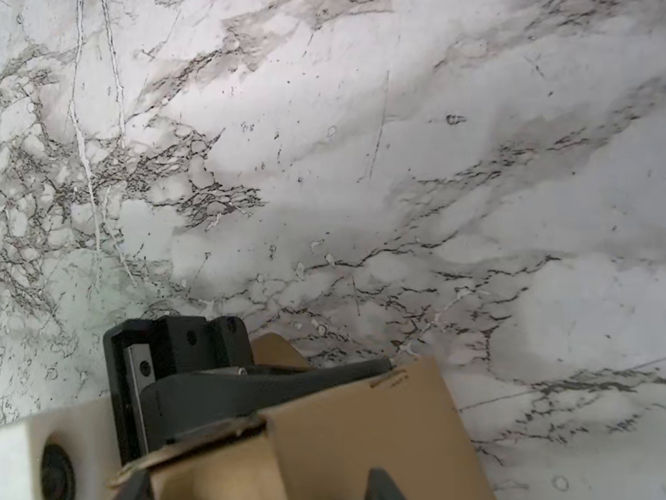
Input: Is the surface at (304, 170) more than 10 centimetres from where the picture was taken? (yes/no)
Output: Yes.
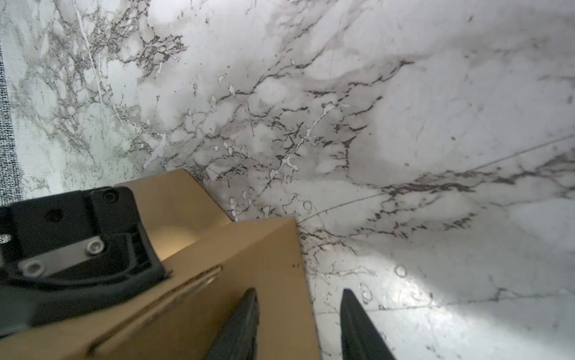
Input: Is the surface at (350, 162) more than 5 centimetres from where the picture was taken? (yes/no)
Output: Yes.
